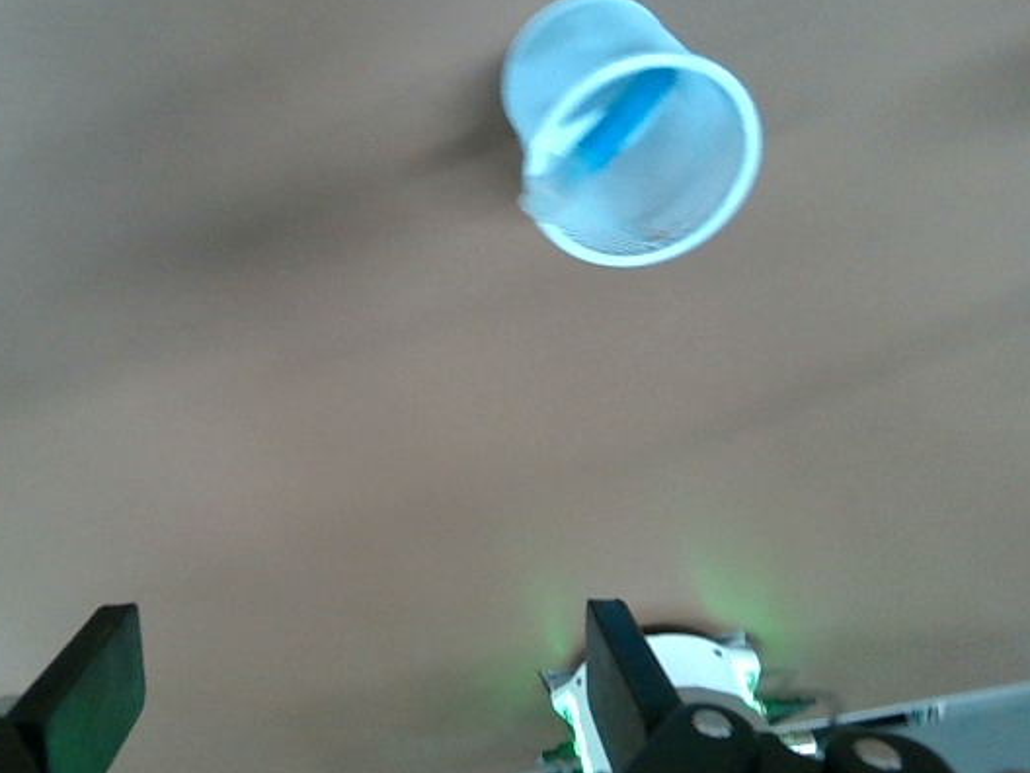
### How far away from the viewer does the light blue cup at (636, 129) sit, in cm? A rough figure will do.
38 centimetres.

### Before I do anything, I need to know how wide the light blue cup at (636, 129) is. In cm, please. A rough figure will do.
9 centimetres.

